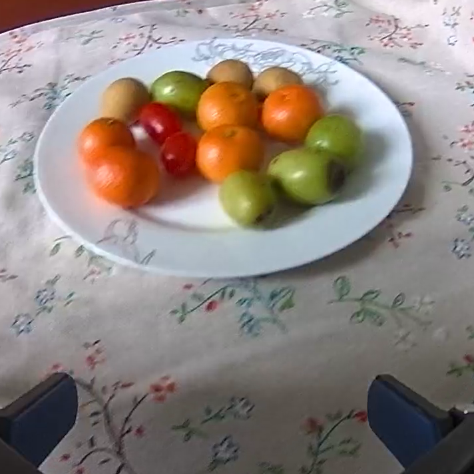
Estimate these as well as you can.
Prompt: Should a gripper that must stay clear of the kiwi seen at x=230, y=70 avoid moving right from the green fruit seen at x=307, y=175, as seen by the camera?
Response: No.

Prompt: If you crop this photo a little at a time from the top edge, which of the green fruit seen at x=307, y=175 or the kiwi gets cut off first?
Response: The kiwi.

Prompt: Picture this frame reflected across its horizontal center line. On which side of the kiwi, right or left, does the green fruit seen at x=307, y=175 land?
Response: Right.

